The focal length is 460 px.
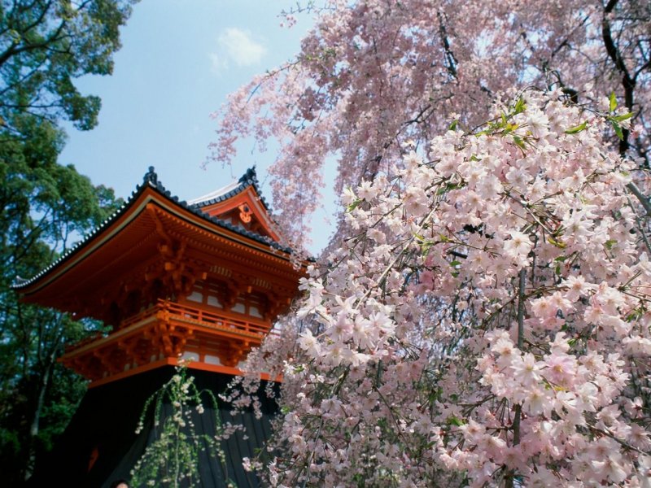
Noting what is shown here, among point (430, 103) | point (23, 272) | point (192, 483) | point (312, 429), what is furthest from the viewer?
point (23, 272)

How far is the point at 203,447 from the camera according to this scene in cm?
636

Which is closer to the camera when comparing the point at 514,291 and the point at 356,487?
the point at 514,291

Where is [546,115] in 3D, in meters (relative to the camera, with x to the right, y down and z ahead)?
(1.01, -0.59, 2.10)

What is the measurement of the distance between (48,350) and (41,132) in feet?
22.6

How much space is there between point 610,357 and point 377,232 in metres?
1.05

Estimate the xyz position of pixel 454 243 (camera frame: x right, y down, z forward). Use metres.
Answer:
(0.55, 0.00, 1.95)

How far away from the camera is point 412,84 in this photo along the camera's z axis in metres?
4.99

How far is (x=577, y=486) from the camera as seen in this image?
1377 millimetres

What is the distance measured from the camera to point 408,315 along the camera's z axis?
2.39m

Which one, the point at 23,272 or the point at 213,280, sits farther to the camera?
the point at 23,272

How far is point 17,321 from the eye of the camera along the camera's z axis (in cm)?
1466

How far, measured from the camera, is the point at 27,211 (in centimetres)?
1412

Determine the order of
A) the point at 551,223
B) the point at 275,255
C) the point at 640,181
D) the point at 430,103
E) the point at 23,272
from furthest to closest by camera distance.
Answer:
the point at 23,272, the point at 275,255, the point at 430,103, the point at 640,181, the point at 551,223

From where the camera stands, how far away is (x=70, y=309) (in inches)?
400

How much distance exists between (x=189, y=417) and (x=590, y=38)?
706 centimetres

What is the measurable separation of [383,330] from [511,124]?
106 cm

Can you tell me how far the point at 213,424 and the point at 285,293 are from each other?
2612 millimetres

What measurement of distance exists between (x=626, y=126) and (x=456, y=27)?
2.95 meters

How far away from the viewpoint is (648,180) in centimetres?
246

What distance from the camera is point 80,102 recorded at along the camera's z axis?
13805 mm

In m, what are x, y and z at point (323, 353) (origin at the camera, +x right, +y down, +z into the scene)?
(-0.01, 0.34, 1.41)

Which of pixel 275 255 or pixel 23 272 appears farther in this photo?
pixel 23 272
